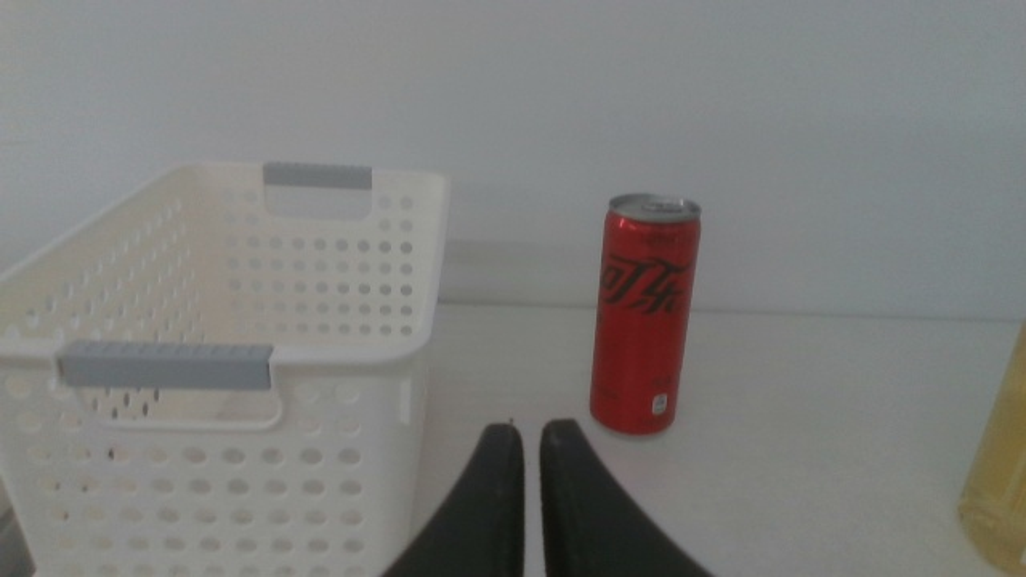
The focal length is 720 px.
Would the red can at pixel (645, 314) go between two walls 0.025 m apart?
No.
